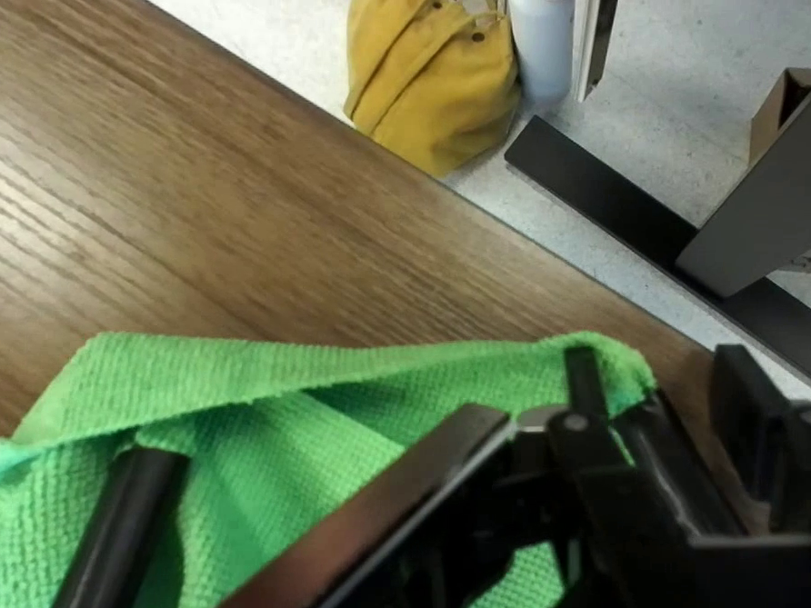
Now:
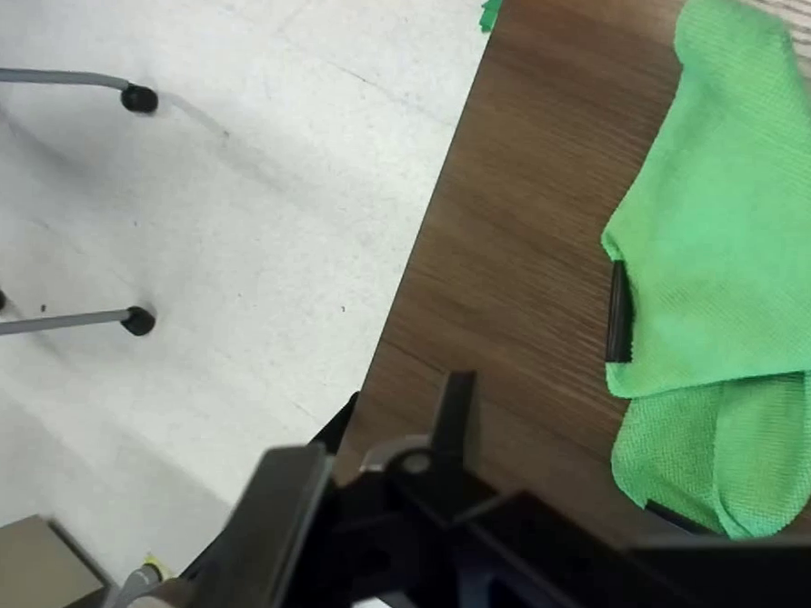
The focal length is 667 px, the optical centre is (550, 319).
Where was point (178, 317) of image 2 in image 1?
out of view
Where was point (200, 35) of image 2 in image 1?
out of view
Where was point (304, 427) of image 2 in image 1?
out of view
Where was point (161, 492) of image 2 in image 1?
out of view
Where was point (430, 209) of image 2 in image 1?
out of view
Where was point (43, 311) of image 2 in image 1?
out of view
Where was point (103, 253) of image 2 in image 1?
out of view
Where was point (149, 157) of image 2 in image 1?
out of view
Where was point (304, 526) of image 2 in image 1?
on the gripper
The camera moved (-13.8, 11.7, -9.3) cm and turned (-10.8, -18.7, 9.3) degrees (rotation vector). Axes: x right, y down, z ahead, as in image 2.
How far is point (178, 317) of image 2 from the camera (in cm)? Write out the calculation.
Same point in image 1: out of view, so can't triangulate
Depth by eye: about 136.1 cm
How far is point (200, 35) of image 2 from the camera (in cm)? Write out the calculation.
Same point in image 1: out of view, so can't triangulate
Depth by eye: about 126.7 cm
